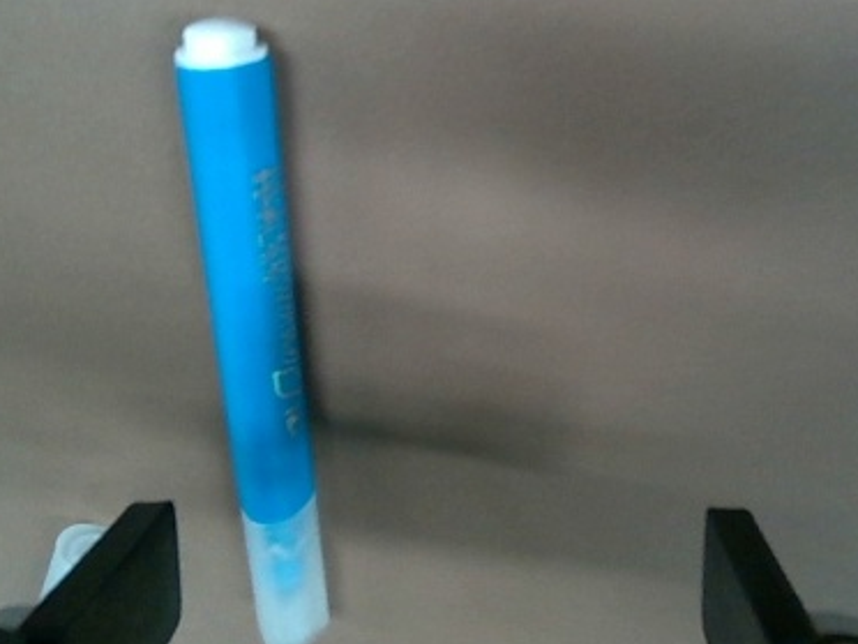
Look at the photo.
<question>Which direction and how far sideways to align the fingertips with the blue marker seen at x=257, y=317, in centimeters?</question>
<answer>3.5 cm to the left</answer>
